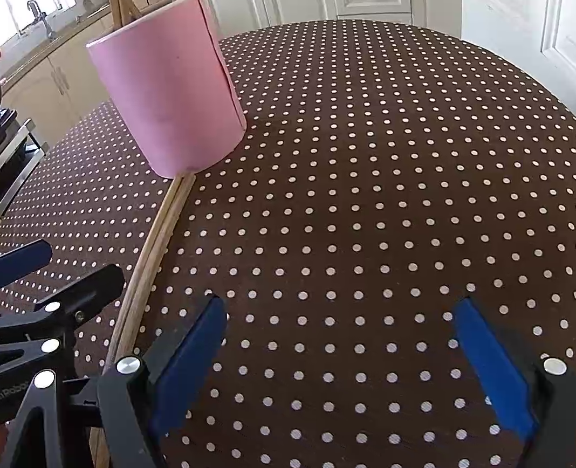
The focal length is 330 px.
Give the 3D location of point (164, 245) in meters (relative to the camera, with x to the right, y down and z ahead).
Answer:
(-0.066, 0.007, 0.170)

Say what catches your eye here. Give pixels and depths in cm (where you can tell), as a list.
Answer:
- pink cylindrical holder [170,96]: 16.3 cm
- stand [4,155]
- brown dotted tablecloth [396,182]: 15.9 cm

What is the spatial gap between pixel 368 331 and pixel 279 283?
4.3 cm

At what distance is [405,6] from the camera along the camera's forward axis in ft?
3.944

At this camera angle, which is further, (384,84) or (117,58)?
(384,84)

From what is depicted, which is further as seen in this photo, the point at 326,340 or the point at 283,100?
the point at 283,100

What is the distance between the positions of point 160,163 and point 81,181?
0.108 metres

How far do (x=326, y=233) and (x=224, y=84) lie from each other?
0.111 meters

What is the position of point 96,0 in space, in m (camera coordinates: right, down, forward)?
(-1.386, -1.497, 1.547)

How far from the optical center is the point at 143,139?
18.7 centimetres

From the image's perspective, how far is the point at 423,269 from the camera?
0.420 feet

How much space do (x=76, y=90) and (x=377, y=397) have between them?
1.696m

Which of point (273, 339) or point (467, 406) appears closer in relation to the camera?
point (467, 406)

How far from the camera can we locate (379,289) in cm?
12.9

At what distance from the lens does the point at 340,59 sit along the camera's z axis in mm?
255

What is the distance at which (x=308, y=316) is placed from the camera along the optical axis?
0.130 meters

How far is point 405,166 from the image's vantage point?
0.538 ft

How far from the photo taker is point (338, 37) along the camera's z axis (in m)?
0.287
